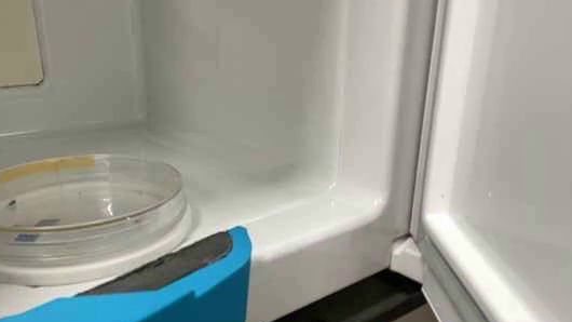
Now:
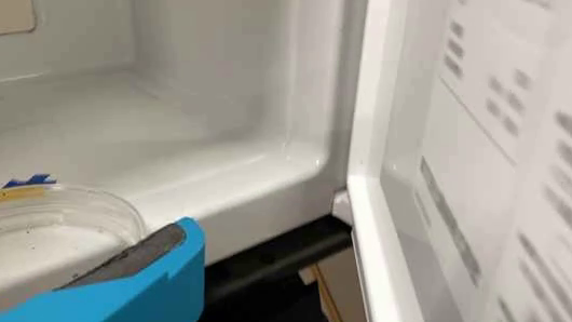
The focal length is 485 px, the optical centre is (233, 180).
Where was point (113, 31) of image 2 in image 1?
[126, 86]
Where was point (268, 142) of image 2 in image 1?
[309, 186]
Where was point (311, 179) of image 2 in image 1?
[367, 224]
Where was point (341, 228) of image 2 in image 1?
[404, 285]
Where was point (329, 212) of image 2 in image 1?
[387, 267]
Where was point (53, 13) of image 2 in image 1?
[63, 65]
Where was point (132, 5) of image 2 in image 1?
[146, 59]
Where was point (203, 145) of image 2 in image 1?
[233, 191]
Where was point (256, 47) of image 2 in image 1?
[291, 81]
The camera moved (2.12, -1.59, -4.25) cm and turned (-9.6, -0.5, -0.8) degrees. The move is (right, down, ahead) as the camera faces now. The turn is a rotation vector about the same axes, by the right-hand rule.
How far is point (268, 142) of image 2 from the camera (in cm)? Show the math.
Match in image 1: (309, 186)
Lens distortion: small
Corrected for the turn = (309, 186) rotated by (9.6, 0.5, 0.8) degrees = (315, 105)
Shift in x = 315 − 268 = 47 px
Pixels from centre = 315 − 233 = 82 px
Depth = (focal length × move right − pixels from centre × move ahead) ÷ shift = (485 × 2.12 − 82 × (-4.25)) ÷ 47 = (1028.2 − (-348.5)) ÷ 47 = 1376.7 ÷ 47 = 29.3 cm
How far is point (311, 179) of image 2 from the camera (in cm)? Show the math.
Match in image 1: (367, 224)
Lens distortion: small
Corrected for the turn = (367, 224) rotated by (9.6, 0.5, 0.8) degrees = (371, 144)
Shift in x = 371 − 311 = 60 px
Pixels from centre = 371 − 233 = 138 px
Depth = (focal length × move right − pixels from centre × move ahead) ÷ shift = (485 × 2.12 − 138 × (-4.25)) ÷ 60 = (1028.2 − (-586.5)) ÷ 60 = 1614.7 ÷ 60 = 26.9 cm
